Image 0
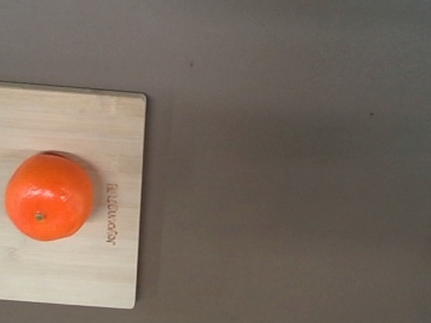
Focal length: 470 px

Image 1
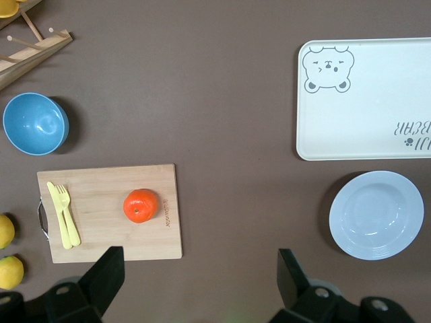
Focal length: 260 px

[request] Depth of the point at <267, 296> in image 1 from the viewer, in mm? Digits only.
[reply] 678
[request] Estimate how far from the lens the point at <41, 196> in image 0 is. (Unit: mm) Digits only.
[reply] 372
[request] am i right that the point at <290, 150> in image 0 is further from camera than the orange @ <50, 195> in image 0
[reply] Yes
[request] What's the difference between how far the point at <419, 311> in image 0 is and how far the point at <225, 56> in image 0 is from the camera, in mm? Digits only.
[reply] 141
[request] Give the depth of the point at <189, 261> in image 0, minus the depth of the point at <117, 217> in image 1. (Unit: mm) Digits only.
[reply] -142
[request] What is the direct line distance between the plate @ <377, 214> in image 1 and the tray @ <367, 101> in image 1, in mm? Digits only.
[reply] 275
